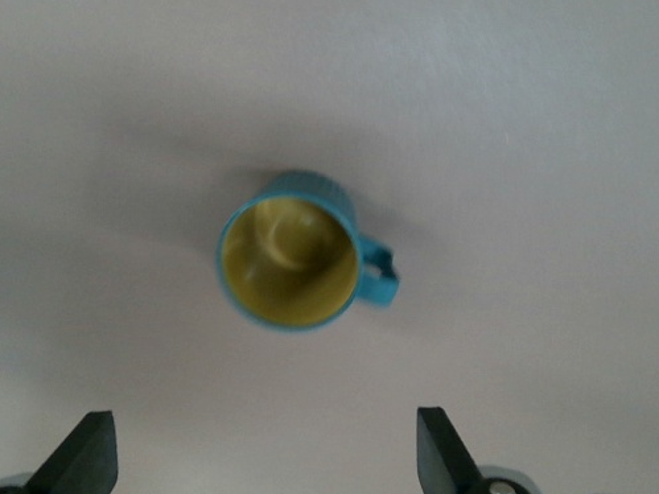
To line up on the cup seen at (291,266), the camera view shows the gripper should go up.
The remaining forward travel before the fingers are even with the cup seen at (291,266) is 20.3 cm.
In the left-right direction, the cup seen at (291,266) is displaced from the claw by 0.6 cm to the right.
